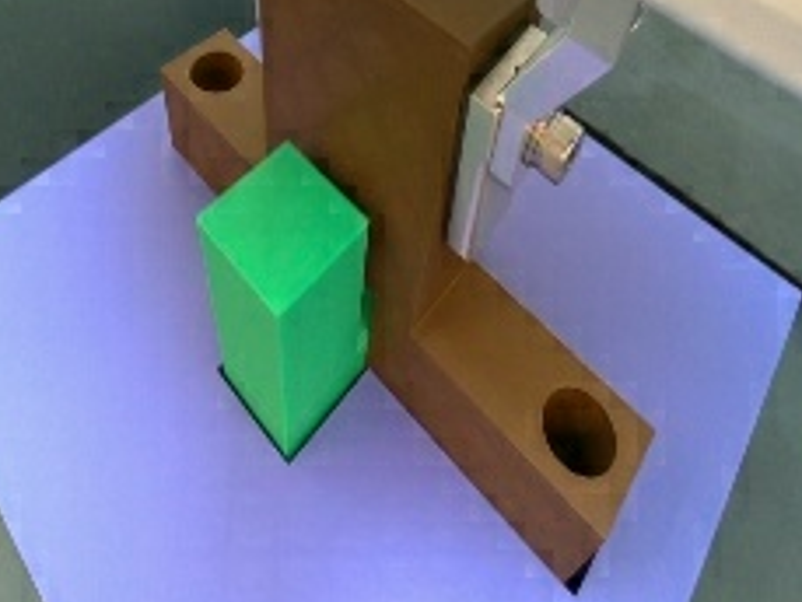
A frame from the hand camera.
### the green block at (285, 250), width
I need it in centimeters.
4.0

